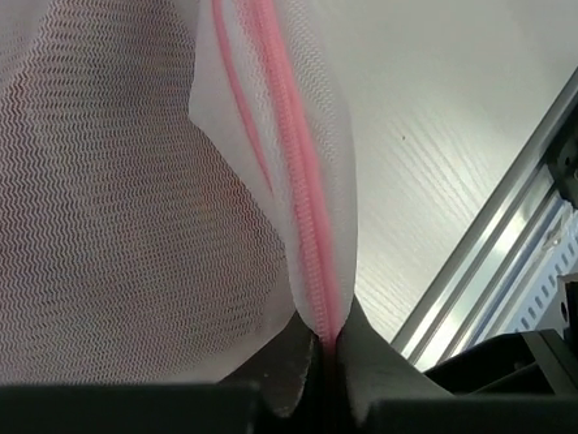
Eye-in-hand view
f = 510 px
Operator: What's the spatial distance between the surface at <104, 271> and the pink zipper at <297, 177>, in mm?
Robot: 81 millimetres
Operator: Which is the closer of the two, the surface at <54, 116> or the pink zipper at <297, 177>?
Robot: the pink zipper at <297, 177>
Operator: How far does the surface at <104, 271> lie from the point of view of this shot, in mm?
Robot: 160 millimetres
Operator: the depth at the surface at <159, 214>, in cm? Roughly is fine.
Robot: 16 centimetres
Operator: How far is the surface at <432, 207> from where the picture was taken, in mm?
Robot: 315 millimetres
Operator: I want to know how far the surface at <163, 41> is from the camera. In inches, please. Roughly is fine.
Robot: 6 inches
